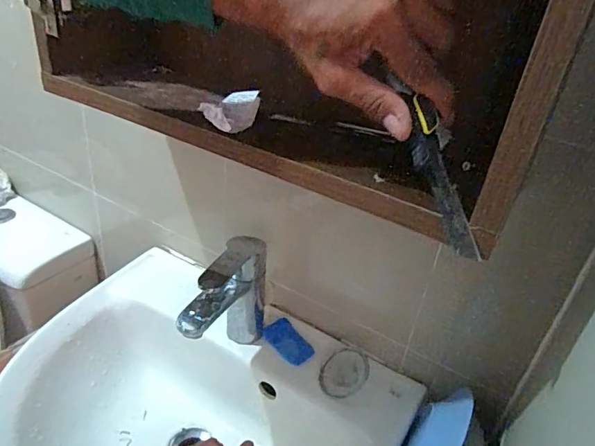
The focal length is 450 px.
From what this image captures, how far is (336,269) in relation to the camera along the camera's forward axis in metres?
0.62

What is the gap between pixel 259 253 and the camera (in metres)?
0.54

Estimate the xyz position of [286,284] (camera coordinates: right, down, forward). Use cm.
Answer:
(-1.6, 8.6, 63.6)

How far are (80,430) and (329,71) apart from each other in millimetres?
530

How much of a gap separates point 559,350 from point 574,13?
1.133 ft

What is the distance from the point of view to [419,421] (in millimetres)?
507

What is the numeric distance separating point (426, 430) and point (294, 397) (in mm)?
166

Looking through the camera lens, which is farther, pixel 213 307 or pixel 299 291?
pixel 299 291

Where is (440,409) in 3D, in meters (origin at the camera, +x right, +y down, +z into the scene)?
(0.156, 0.204, 0.493)

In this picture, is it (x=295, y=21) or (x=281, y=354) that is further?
(x=281, y=354)

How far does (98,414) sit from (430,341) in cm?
44.2

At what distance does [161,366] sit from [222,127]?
0.40 metres

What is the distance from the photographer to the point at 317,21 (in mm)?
302

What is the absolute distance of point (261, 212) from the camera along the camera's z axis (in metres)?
0.65

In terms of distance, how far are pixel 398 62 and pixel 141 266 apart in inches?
21.09

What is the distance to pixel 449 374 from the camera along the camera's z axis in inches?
21.25

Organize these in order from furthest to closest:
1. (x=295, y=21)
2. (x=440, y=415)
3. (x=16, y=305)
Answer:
(x=16, y=305)
(x=440, y=415)
(x=295, y=21)

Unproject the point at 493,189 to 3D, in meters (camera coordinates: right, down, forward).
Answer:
(0.131, -0.023, 0.302)

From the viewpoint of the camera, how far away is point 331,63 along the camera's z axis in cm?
31.5

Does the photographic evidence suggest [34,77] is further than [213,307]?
Yes

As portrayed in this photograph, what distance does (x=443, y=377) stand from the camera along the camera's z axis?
1.793 feet

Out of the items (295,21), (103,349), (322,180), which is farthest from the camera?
(103,349)

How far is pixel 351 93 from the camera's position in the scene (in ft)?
1.05
